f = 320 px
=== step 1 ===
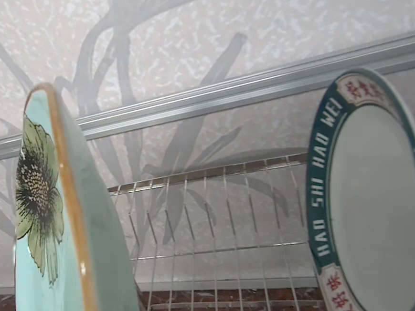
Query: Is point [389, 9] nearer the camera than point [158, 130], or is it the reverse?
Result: point [389, 9]
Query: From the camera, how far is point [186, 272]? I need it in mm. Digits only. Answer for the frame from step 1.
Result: 700
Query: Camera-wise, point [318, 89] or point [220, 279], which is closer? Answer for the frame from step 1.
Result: point [318, 89]
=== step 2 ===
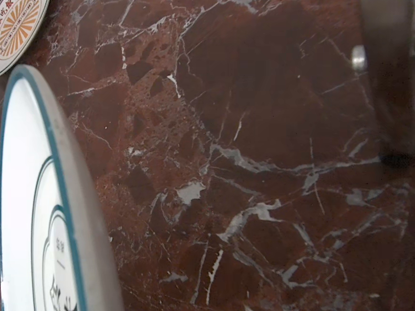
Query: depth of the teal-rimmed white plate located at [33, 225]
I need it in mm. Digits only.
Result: 163
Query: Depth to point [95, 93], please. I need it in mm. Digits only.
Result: 320
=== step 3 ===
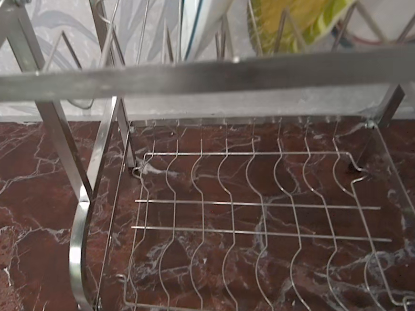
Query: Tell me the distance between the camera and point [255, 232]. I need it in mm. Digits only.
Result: 440
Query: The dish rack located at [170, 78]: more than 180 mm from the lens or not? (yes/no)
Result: No.
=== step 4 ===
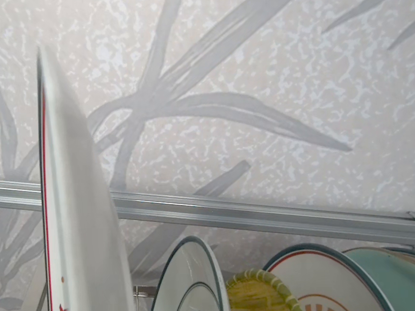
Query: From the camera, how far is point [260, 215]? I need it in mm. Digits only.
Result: 475
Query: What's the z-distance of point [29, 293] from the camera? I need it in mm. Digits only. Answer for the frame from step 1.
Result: 174
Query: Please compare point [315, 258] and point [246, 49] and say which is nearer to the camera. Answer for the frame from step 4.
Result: point [315, 258]
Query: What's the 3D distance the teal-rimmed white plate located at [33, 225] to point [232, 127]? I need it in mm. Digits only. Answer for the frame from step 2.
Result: 148
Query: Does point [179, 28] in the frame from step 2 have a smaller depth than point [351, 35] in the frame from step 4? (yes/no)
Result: Yes.
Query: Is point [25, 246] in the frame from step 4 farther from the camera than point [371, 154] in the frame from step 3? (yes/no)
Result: No.
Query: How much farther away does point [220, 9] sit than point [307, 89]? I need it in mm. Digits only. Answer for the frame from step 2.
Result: 55
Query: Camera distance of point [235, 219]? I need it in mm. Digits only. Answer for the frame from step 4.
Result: 468
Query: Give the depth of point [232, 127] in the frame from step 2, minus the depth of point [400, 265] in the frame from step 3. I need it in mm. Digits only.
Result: -188
